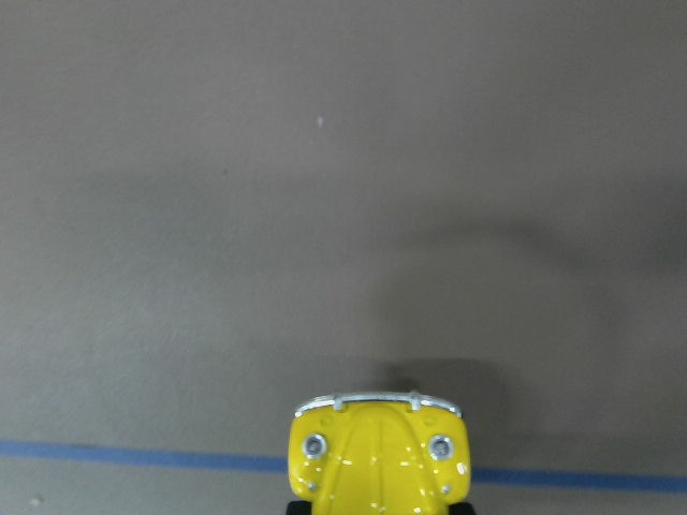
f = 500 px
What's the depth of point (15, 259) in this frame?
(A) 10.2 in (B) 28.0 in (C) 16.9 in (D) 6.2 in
(D) 6.2 in
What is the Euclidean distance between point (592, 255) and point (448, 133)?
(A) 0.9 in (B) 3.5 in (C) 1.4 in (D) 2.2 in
(D) 2.2 in
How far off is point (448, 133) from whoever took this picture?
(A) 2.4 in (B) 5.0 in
(B) 5.0 in
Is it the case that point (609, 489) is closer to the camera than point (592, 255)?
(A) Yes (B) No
(B) No
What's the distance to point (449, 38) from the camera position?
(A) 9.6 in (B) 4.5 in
(B) 4.5 in
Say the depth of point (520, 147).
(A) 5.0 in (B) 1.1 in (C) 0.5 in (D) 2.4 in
(A) 5.0 in
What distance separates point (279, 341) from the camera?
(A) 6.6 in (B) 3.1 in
(A) 6.6 in
